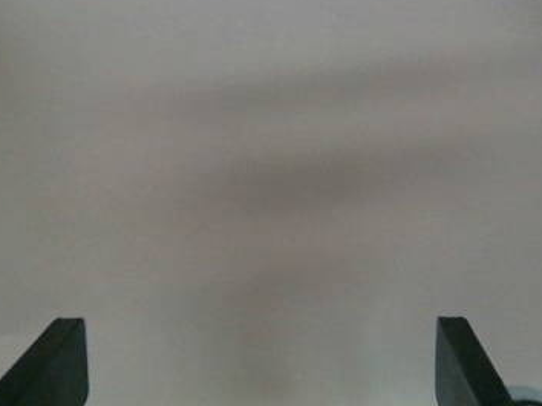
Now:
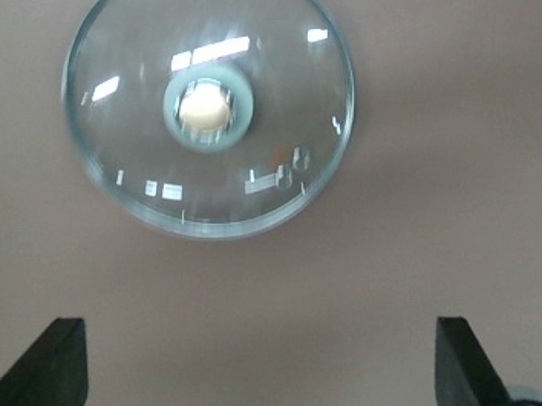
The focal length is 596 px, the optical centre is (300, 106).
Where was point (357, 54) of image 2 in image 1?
out of view
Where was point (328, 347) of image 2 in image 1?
[352, 245]
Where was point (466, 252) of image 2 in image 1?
[499, 178]
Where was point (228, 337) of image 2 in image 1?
[262, 221]
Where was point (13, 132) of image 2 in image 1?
out of view
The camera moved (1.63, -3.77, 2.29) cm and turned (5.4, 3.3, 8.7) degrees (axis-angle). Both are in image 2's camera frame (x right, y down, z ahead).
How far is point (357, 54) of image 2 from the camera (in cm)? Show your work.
Match in image 1: out of view, so can't triangulate
Depth by eye ≈ 49.3 cm
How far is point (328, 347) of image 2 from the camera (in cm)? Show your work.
Match in image 1: (352, 245)
Lens distortion: small
Without the rotation = (352, 245) rotated by (-5.4, -3.3, -8.7) degrees = (344, 298)
Disparity in y = 298 − 347 = -49 px
Pixels from centre = 298 − 106 = 192 px
Depth = (focal length × move down − pixels from centre × move ahead) / disparity = (596 × (-3.77) − 192 × 2.29) / (-49) = (-2246.92 − 439.68) / (-49) = -2686.6 / (-49) = 54.8 cm
